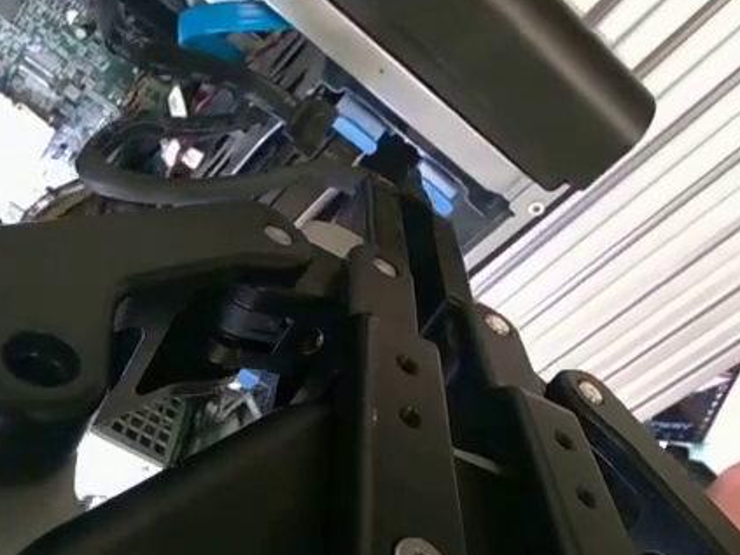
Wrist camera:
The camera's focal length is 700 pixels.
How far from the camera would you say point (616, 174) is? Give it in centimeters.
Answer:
Its depth is about 38.0 cm.
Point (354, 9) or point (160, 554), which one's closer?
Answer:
Point (160, 554) sits closer.
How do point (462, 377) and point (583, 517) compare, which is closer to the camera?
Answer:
point (583, 517)
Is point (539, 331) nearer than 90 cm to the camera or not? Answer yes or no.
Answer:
Yes
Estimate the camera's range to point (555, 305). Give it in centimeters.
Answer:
The camera is 43.9 cm from point (555, 305).
